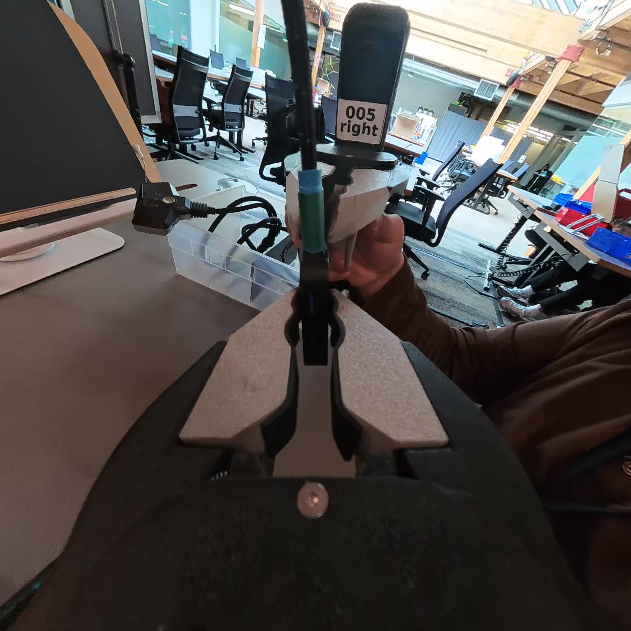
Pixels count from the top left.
Question: What's the difference between how far the black corded adapter at <160, 208> is and how far the flat black HDMI switch at <314, 341> is from the camera, in m? Digits only.
Answer: 0.198

Question: what is distance between the spot at <576, 290> and the flat black HDMI switch at <314, 341>
In m, please. Digits only.
Answer: 2.589

Question: What depth would a depth sensor at the camera report for the spot at <4, 573>, in m? Digits only.
Answer: 0.167

